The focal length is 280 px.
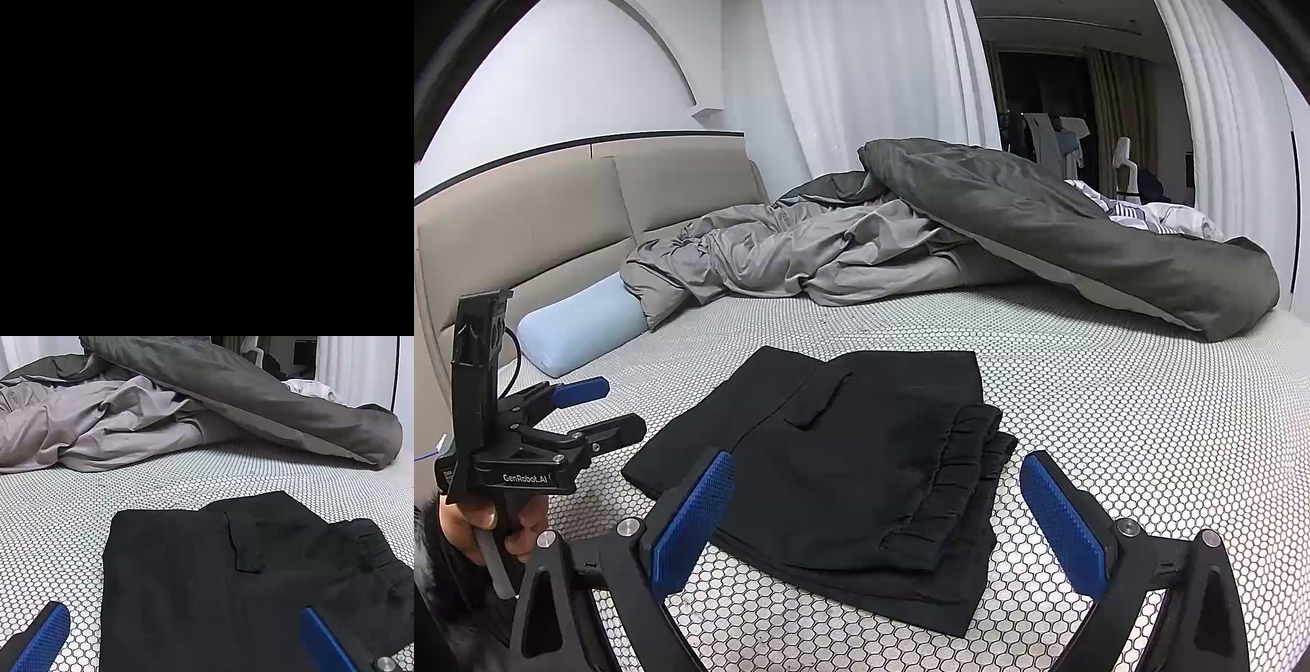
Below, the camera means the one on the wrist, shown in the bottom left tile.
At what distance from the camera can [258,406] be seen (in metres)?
0.644

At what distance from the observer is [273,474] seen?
647mm

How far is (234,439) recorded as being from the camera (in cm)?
77.6

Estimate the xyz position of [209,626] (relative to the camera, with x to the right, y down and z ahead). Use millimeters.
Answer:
(3, 110, 236)

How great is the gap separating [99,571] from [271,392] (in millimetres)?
568

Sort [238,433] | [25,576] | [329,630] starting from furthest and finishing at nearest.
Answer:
[238,433] > [25,576] > [329,630]

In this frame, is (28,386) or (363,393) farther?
(363,393)

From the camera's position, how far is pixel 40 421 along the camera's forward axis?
58.6 centimetres

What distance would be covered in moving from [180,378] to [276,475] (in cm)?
35.4

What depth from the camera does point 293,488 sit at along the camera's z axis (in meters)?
0.578

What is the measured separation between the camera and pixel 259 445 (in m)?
0.789

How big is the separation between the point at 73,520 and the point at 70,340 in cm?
169.5

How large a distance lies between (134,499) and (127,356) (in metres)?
0.531

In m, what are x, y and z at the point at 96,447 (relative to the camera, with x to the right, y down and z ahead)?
(-0.258, -0.139, 0.618)

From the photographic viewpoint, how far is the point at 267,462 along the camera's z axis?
0.704 m

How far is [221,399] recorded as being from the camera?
65.9 centimetres

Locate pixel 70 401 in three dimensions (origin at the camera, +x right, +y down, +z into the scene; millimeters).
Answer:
(-341, -272, 624)

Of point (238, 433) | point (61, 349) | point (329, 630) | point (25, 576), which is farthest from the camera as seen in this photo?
point (61, 349)

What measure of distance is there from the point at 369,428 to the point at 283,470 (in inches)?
12.63

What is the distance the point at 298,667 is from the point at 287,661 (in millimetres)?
12

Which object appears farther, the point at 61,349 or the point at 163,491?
the point at 61,349

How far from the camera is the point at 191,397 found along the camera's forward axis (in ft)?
2.273
